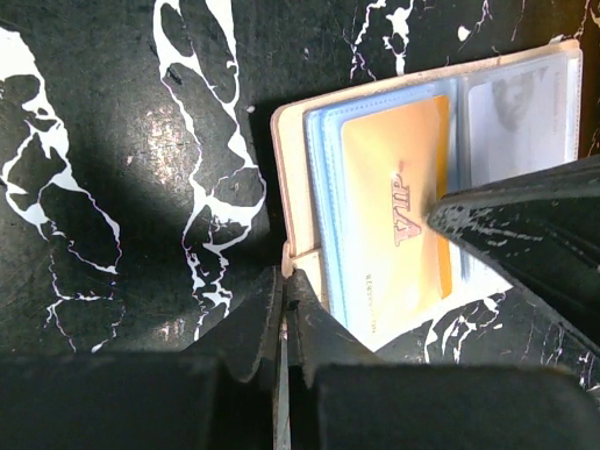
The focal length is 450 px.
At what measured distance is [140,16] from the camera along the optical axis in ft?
0.393

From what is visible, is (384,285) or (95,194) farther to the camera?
(384,285)

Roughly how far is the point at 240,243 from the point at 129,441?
0.399 ft

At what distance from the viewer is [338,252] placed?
15.3 cm

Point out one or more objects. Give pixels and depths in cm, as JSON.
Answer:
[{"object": "card holder", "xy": [285, 159], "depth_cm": 13.7}]

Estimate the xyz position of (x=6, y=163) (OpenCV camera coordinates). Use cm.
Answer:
(-7.6, -1.6, 11.4)

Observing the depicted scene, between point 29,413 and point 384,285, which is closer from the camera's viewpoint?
point 29,413

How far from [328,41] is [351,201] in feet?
0.174

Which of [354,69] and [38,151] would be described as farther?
[354,69]

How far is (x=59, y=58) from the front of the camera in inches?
4.46

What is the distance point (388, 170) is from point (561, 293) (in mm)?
69

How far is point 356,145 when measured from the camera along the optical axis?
0.476 feet

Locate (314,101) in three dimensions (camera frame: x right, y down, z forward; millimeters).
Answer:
(4, -38, 138)

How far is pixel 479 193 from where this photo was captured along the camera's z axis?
0.520ft

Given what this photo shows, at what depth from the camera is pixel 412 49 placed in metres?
0.164

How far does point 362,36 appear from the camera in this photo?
15.3 cm

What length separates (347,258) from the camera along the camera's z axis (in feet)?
0.509

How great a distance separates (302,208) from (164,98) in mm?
53
